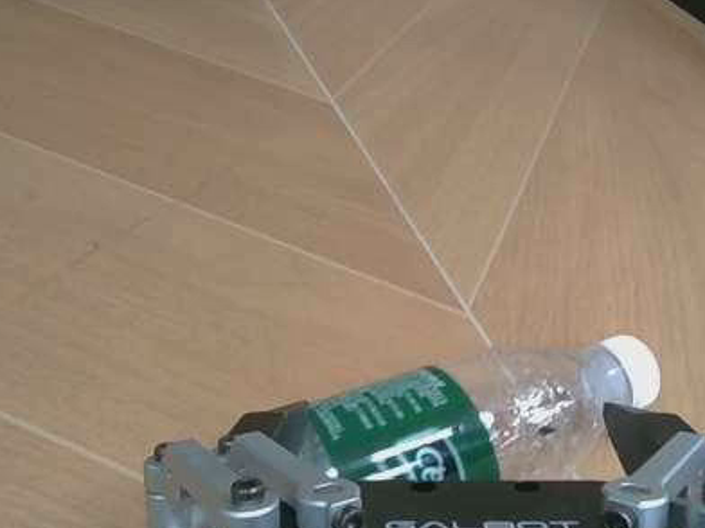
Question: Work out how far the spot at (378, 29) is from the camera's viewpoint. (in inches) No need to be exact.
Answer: 23 in

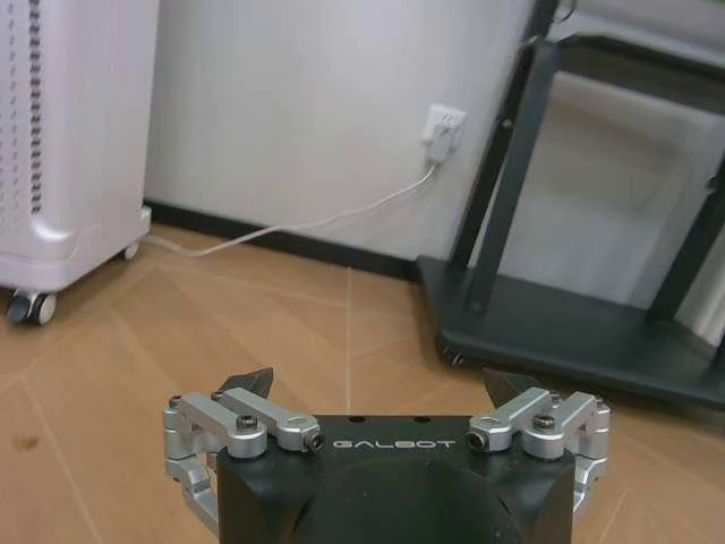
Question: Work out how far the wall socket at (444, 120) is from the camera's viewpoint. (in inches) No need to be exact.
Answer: 39 in

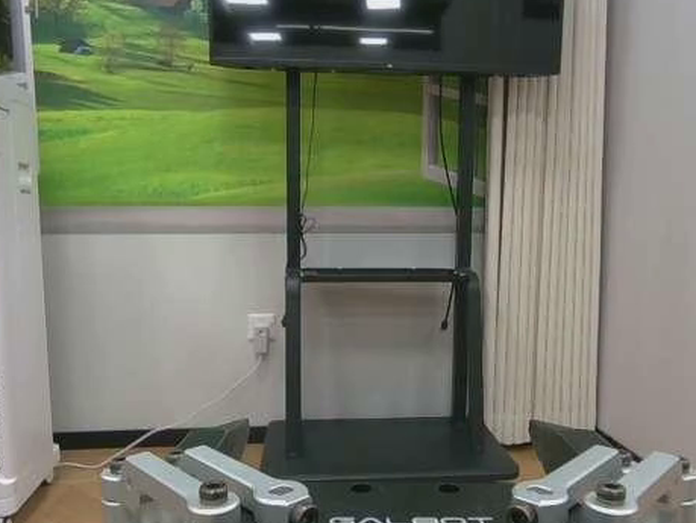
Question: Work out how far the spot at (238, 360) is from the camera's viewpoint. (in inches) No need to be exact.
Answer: 74 in

